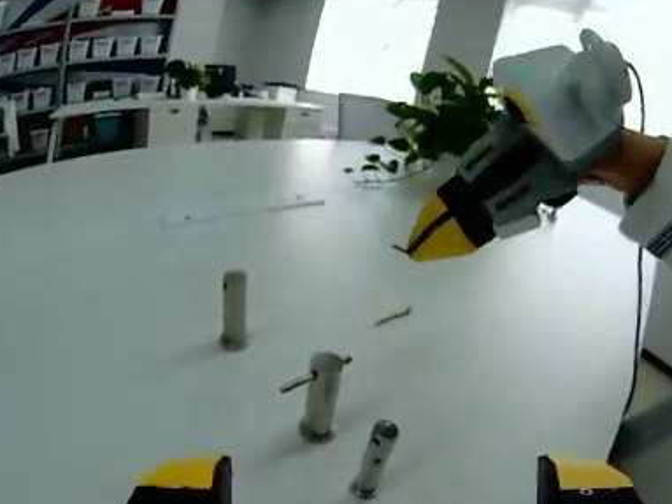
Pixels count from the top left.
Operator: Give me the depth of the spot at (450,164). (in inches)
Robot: Roughly 34.0 inches
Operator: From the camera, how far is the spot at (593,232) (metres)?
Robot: Roughly 0.971 metres
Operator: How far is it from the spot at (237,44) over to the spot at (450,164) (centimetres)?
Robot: Roughly 535.8 centimetres
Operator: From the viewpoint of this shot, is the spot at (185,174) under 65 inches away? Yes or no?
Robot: Yes
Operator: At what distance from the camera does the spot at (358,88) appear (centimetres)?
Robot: Roughly 359.9 centimetres
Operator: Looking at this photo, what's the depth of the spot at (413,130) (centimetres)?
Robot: Roughly 89.3 centimetres
